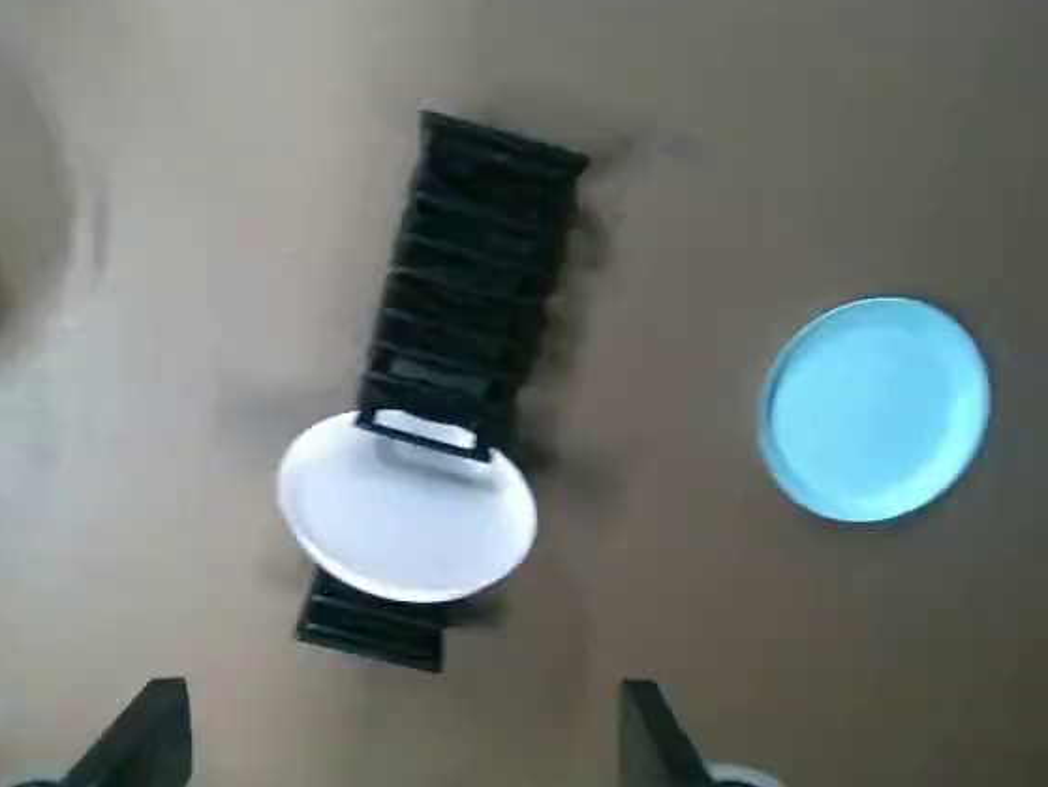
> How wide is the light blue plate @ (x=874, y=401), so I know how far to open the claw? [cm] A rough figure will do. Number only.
18
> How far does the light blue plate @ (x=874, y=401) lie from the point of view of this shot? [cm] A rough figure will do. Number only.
59
